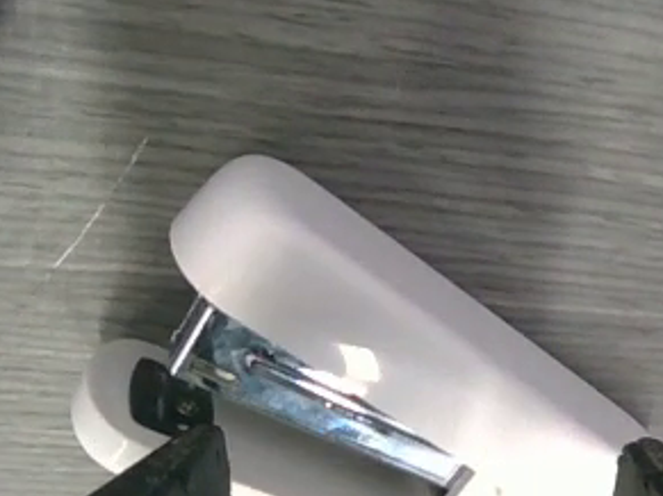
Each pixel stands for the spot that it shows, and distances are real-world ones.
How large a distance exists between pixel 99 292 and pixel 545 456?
0.260 ft

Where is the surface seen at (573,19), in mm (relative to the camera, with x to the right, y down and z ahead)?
(38, -36, 154)

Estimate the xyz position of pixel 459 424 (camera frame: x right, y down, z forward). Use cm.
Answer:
(2.0, 2.8, 15.2)

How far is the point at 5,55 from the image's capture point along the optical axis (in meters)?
0.152

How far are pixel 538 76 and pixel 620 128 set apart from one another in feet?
0.057

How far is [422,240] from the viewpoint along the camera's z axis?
6.69 inches

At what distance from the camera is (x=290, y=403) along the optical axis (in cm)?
15.5

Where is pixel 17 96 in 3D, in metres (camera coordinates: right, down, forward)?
(-0.046, -0.022, 0.155)

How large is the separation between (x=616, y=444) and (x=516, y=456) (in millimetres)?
20

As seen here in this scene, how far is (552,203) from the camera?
16.8 cm

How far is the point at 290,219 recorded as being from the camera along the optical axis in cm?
14.1

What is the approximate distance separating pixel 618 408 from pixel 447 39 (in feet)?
0.236

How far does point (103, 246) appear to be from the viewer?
0.167 meters

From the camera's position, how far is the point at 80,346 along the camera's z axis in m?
0.175

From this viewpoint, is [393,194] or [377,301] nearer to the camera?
[377,301]

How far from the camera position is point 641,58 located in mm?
158

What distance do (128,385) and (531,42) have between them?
0.083 meters

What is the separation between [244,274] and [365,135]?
34 mm

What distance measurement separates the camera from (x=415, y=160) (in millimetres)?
163
